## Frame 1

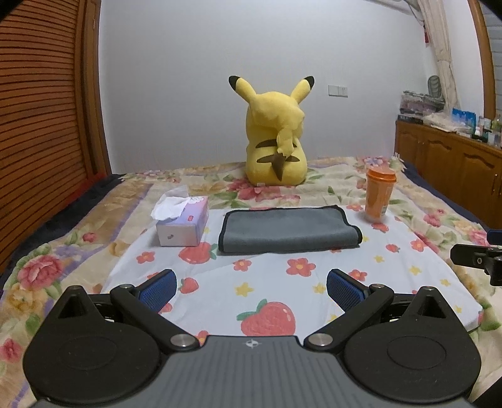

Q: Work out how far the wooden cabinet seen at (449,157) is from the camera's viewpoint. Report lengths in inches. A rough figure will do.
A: 44 inches
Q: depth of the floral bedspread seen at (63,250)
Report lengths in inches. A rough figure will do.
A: 16 inches
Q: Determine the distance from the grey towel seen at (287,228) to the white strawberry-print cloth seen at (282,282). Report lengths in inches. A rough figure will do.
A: 6 inches
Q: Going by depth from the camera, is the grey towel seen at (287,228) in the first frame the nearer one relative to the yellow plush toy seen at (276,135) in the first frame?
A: Yes
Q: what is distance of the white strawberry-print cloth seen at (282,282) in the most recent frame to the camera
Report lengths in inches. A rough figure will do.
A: 15 inches
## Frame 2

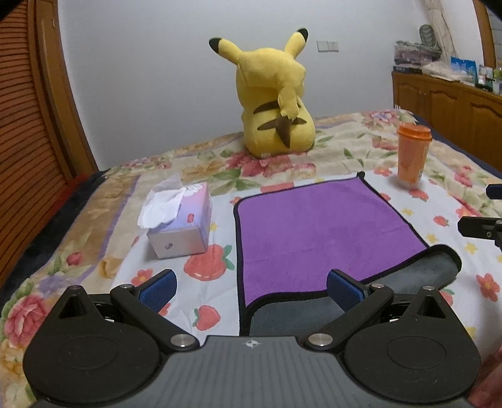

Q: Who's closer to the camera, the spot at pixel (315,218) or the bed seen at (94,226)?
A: The spot at pixel (315,218)
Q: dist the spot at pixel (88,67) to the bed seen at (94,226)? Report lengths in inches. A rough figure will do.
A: 61 inches
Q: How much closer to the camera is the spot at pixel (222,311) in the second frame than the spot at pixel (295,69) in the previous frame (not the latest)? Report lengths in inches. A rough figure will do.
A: 49 inches
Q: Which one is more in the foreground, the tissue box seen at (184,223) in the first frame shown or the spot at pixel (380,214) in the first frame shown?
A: The tissue box seen at (184,223) in the first frame shown
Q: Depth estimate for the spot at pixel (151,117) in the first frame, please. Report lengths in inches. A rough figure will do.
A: 63 inches
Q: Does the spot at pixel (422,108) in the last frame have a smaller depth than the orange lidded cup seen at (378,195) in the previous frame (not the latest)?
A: No
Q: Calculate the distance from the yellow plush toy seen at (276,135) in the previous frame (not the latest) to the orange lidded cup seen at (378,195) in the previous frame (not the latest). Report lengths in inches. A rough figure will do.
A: 17 inches
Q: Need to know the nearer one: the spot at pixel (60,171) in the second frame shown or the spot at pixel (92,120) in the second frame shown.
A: The spot at pixel (60,171) in the second frame shown
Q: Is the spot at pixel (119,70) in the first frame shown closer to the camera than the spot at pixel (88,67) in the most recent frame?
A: No
